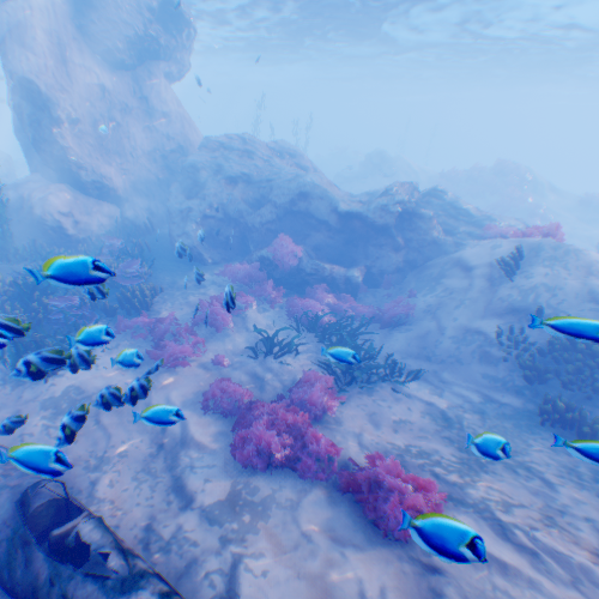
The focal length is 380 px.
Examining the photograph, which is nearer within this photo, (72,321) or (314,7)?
(72,321)

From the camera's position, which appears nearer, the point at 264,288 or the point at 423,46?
the point at 264,288

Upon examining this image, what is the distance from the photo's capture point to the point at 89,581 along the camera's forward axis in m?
4.25

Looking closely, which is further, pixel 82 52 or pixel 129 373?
pixel 82 52

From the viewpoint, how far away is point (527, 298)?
11632 millimetres

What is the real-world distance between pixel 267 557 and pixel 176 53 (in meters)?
23.7

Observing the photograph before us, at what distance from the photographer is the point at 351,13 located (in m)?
25.0

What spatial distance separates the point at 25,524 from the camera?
4967 millimetres

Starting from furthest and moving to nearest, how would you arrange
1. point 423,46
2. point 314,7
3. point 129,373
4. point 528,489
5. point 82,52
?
point 423,46 > point 314,7 > point 82,52 > point 129,373 > point 528,489

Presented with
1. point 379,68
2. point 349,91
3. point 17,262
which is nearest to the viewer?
point 17,262

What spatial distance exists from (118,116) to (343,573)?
20192 millimetres

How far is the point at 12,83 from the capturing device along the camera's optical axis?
15382mm

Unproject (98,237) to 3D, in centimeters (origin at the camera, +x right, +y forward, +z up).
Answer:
(-899, 1646, 272)

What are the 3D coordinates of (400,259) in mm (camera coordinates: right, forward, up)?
(3847, 15342, 1518)

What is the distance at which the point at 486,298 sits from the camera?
12306 mm

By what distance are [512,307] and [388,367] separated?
4.05m

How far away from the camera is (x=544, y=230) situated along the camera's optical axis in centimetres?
1365

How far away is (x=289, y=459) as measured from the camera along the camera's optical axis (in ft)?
23.0

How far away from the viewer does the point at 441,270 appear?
1427cm

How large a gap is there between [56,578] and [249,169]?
16.5m

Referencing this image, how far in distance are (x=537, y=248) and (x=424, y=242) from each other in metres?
3.89

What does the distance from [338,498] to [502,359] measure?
6.85 metres

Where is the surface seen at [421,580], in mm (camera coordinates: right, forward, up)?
(1456, 4692, -3423)
